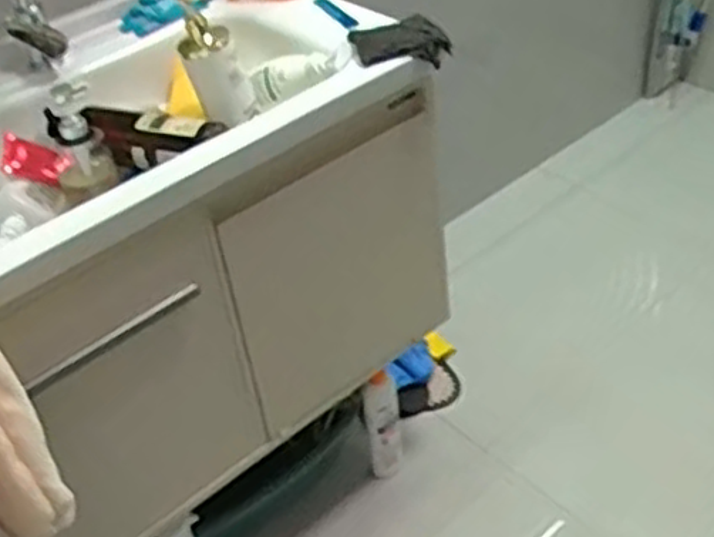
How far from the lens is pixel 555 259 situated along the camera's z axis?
2.129 meters

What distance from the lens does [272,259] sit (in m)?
1.238

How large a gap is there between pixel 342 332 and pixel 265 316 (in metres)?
0.143

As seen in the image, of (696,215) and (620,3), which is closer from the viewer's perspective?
(696,215)

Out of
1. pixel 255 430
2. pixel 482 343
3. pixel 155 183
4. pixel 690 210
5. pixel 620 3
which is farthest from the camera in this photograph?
pixel 620 3

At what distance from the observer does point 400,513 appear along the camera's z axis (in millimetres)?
1659

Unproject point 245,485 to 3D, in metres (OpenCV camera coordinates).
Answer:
(-0.182, 0.350, 1.503)

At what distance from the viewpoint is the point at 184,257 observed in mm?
1106

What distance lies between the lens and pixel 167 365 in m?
1.145

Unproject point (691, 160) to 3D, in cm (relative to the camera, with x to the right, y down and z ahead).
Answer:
(85.7, -27.7, 232.0)

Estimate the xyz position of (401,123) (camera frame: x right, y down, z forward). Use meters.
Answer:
(0.064, -0.206, 1.278)

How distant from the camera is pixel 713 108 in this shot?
251.3cm

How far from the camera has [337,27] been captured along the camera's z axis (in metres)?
1.407

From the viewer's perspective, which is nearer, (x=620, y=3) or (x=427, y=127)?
(x=427, y=127)

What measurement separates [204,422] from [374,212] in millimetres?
374

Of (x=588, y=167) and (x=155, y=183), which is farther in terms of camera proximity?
(x=588, y=167)

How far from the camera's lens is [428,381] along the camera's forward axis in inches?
72.56

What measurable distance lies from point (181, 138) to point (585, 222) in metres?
1.278

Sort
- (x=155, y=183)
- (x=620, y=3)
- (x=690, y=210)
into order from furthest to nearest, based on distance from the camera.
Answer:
(x=620, y=3) → (x=690, y=210) → (x=155, y=183)

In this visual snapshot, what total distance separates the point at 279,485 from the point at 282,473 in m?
0.026

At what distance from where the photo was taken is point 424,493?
168.0 centimetres

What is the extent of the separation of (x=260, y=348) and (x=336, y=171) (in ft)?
0.899

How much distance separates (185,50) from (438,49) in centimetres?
33.9
